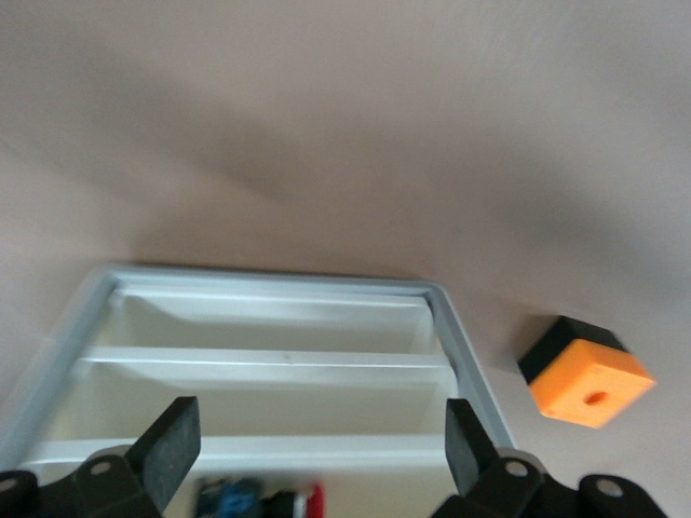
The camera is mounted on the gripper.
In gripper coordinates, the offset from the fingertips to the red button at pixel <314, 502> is one centimetre left, nine centimetres down and nine centimetres forward.
